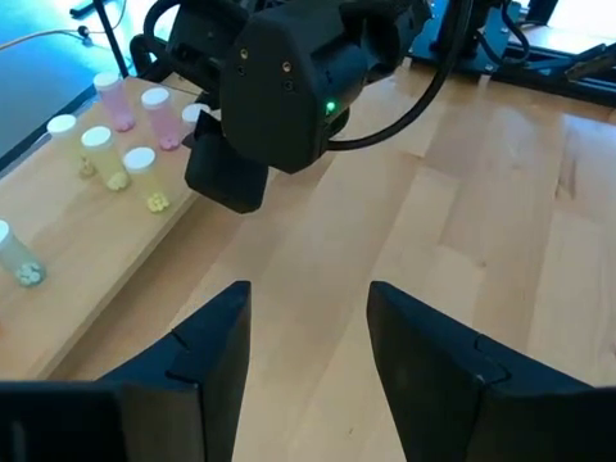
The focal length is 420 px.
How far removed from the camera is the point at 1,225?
29.2cm

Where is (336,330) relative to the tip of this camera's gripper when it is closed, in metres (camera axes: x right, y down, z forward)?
(0.024, 0.066, 0.254)

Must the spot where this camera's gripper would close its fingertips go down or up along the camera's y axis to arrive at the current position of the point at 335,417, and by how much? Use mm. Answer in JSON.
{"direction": "down", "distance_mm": 124}

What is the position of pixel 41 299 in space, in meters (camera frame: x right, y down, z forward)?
(-0.221, 0.057, 0.324)

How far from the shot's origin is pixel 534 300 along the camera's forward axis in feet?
1.274

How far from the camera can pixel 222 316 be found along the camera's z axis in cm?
8.2

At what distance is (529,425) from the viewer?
0.050m

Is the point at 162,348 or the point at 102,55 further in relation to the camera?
the point at 102,55

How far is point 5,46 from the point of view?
243.8cm

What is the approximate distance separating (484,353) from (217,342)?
45 millimetres

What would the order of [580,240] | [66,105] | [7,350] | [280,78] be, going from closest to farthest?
[280,78]
[7,350]
[580,240]
[66,105]

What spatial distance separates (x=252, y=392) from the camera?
1.082 ft

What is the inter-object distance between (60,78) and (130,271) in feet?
7.971

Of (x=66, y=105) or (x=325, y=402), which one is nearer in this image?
(x=325, y=402)

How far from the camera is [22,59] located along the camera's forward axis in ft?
7.713

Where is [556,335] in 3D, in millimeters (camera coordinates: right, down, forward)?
(209, 89, 368)

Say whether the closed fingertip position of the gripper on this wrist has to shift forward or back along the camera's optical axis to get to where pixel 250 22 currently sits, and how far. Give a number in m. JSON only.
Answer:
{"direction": "forward", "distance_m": 0.074}

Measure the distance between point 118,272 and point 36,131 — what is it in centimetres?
206.8

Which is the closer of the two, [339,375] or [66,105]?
[339,375]

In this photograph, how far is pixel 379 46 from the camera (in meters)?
0.246

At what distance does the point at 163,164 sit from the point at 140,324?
16.4cm

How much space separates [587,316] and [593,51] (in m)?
0.359

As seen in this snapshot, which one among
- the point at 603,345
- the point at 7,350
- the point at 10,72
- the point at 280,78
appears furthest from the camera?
the point at 10,72

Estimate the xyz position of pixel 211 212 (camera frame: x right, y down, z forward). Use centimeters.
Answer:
(-10.6, -2.0, 44.3)

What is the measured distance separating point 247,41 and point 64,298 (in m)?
0.263

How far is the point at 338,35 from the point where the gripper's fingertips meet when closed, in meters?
0.154

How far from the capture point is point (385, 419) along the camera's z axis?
0.322 m
